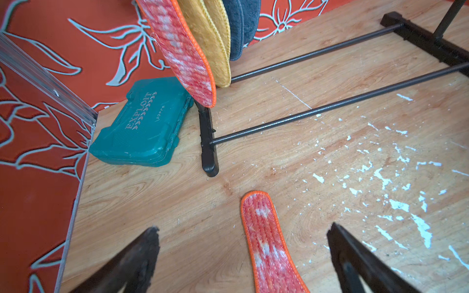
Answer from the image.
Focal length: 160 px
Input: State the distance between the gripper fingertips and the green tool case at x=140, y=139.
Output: ~33.1 centimeters
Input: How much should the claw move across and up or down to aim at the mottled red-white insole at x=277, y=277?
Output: right 5.5 centimeters / down 16.7 centimeters
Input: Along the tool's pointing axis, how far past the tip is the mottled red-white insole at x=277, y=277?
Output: ~5.9 centimeters
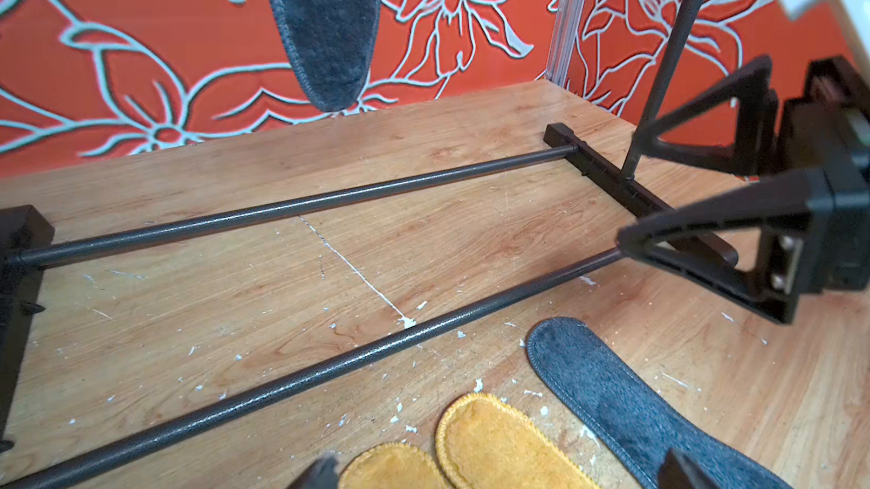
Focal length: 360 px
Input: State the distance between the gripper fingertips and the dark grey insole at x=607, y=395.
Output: ~19.7 centimeters
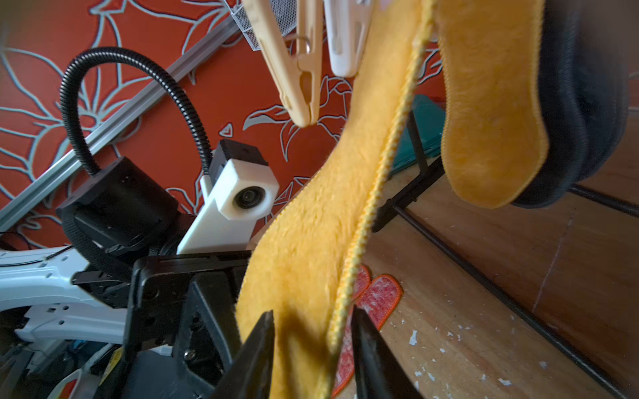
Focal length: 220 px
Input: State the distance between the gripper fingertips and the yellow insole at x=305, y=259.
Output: ~2.5 centimeters
